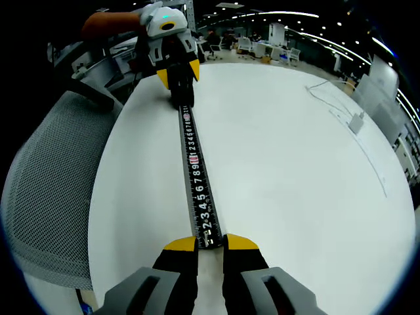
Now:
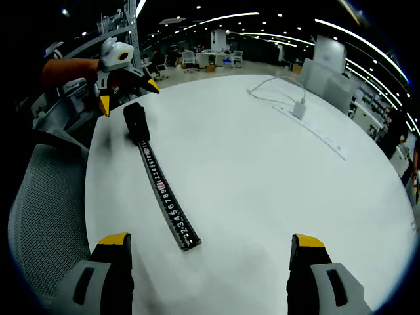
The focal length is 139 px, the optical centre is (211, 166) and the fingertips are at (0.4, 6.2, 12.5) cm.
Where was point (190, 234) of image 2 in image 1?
[213, 232]
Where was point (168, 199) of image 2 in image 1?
[199, 179]
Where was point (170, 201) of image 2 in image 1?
[200, 182]
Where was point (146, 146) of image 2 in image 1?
[188, 111]
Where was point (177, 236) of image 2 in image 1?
[195, 229]
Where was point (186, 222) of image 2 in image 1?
[213, 215]
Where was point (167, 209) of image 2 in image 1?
[193, 191]
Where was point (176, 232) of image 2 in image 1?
[195, 224]
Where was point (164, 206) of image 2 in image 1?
[191, 185]
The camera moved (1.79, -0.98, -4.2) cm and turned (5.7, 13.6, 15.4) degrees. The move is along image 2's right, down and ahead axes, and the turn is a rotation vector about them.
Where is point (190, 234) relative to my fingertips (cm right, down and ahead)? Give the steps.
Match in image 1: (213, 232)
Lens distortion: too large to triangulate
Depth: about 15.0 cm
Right of the camera: about -2.5 cm
Down from the camera: about 8.0 cm
Offset = (right, down, depth) - fingertips = (-2.5, 8.0, 15.0) - (0.4, 6.2, 12.5) = (-2.9, 1.8, 2.5) cm
If I closed now, would that point be between the fingertips? no
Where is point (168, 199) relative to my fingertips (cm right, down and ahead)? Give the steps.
Match in image 1: (199, 179)
Lens distortion: small
Without the rotation = (199, 179) rotated by (-5.7, -13.6, -15.4) degrees = (170, 202)
Shift in y = 202 - 199 = 3 px, too small to triangulate
Depth: about 18.1 cm
Right of the camera: about -5.9 cm
Down from the camera: about 4.6 cm
Offset = (right, down, depth) - fingertips = (-5.9, 4.6, 18.1) - (0.4, 6.2, 12.5) = (-6.3, -1.6, 5.6) cm
If I closed now, would that point be between the fingertips? no
